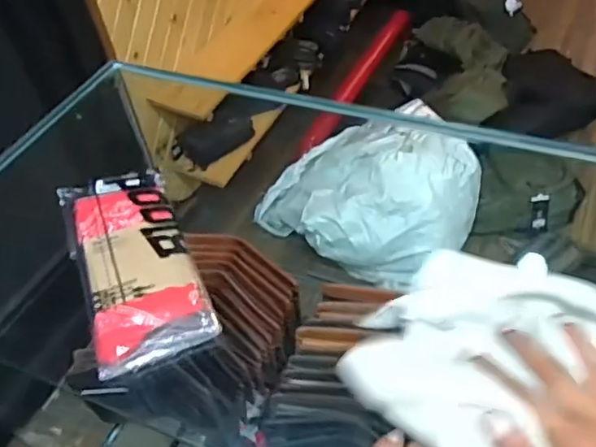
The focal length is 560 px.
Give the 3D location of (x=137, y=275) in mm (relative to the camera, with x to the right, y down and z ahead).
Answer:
(-133, 43, 468)

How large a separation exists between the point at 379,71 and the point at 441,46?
0.889 feet

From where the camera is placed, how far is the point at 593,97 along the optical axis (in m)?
2.116

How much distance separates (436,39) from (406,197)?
3.164 feet

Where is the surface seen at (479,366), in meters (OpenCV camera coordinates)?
(0.119, 0.094, 0.369)

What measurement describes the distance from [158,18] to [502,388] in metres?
1.460

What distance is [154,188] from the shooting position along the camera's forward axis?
1.720 ft

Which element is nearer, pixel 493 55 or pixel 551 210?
pixel 551 210

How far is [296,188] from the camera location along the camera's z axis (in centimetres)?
187.9

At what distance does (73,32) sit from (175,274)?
1.090 m

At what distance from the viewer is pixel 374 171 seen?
170.6 cm

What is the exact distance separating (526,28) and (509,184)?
0.983 meters

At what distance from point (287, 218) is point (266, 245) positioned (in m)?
0.172

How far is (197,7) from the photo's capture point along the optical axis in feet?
5.558

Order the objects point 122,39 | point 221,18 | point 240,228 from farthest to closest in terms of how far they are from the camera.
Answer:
point 240,228, point 221,18, point 122,39

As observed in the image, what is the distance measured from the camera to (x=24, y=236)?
1.354 m

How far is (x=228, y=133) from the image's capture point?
5.785 feet

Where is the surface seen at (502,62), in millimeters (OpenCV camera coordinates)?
(809, -640, 2239)

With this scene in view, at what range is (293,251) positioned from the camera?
2001 mm

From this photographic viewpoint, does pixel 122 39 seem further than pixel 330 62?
No

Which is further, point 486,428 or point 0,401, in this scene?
point 0,401

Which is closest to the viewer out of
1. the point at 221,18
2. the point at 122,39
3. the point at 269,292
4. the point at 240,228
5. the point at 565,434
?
the point at 565,434

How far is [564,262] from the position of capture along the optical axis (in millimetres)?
1831
